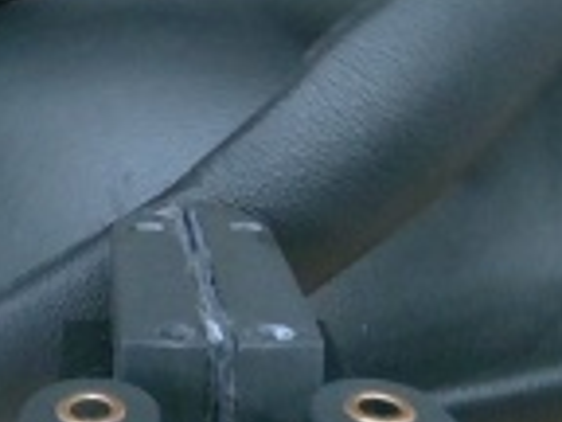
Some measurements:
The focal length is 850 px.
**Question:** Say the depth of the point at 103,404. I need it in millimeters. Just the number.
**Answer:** 71

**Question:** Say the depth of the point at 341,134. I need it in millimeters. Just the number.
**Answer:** 101

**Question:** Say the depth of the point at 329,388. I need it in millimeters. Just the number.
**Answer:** 77

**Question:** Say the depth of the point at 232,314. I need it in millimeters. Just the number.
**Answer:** 80

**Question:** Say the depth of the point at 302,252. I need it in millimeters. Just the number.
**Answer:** 103

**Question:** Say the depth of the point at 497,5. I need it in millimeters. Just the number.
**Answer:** 105

